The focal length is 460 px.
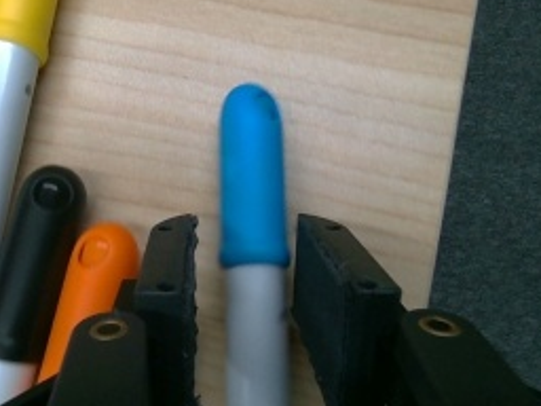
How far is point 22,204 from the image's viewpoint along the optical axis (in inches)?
4.02

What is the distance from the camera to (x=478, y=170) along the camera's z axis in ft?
2.87

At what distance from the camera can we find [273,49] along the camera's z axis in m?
0.14

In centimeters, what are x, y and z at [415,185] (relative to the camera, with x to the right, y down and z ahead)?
(3.8, -0.5, 13.0)

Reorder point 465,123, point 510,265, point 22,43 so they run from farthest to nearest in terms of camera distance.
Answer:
point 465,123, point 510,265, point 22,43

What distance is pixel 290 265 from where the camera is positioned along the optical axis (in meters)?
0.10

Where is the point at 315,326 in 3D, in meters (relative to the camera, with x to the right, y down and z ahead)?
(0.008, 0.023, 0.085)

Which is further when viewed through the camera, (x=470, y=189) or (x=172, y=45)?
(x=470, y=189)

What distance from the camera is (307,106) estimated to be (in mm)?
132

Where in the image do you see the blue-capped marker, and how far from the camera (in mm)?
[252, 273], 92 mm

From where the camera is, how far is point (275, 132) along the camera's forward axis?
9.9cm

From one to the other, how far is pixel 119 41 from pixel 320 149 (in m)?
0.07

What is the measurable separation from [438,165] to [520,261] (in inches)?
31.84

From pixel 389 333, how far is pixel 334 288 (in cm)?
1.1

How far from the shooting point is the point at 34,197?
103mm

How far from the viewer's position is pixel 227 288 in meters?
0.10

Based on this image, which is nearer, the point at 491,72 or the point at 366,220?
the point at 366,220

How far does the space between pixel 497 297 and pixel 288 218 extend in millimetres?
805
